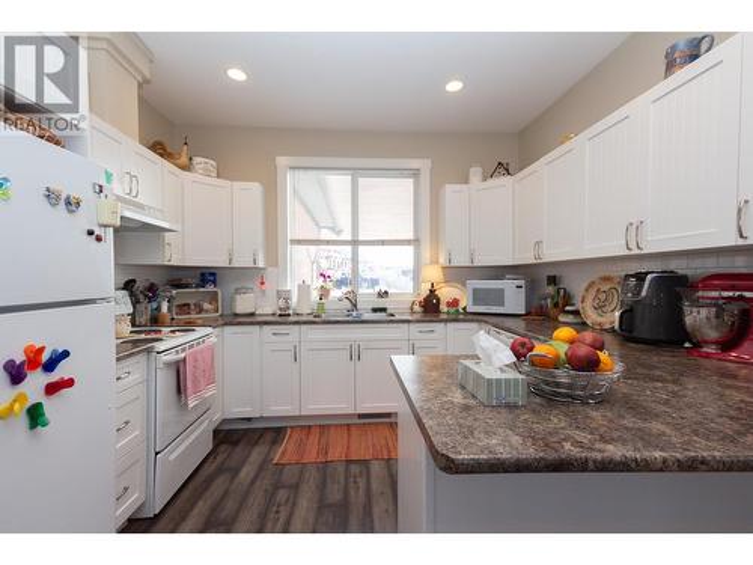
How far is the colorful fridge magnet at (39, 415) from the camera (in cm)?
93.0
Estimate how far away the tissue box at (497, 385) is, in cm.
82.9
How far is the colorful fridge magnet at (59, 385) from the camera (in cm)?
99.0
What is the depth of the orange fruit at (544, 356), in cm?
83.6
